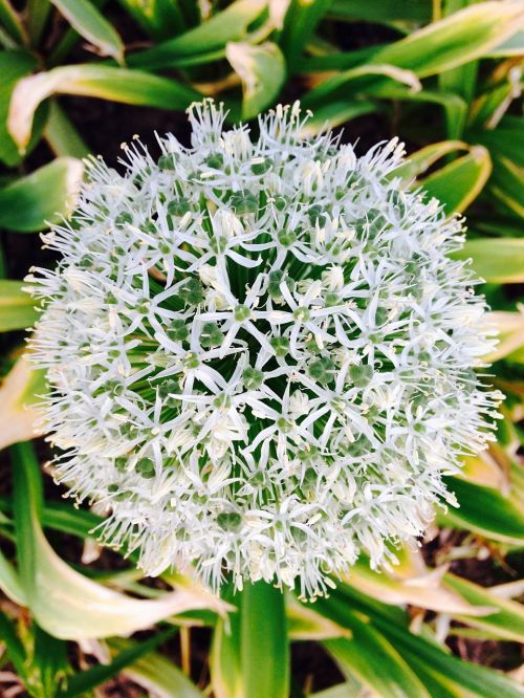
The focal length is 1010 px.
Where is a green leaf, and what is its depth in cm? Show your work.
Location: (72, 588)
Edges: (14, 502), (144, 628)
Apparent size = √((144 - 14)² + (628 - 502)²) = 181 px
Actual size ≈ 5.5 cm
Distance from the camera = focal length × actual size / apparent size = 1010 × 5.5 / 181 = 30.7 cm
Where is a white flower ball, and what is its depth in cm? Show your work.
Location: (259, 352)
Edges: (192, 109), (339, 574)
Apparent size = √((339 - 192)² + (574 - 109)²) = 488 px
Actual size ≈ 13.6 cm
Distance from the camera = focal length × actual size / apparent size = 1010 × 13.6 / 488 = 28.1 cm
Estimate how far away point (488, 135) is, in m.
0.378
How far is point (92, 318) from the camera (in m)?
0.282
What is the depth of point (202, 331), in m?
0.265
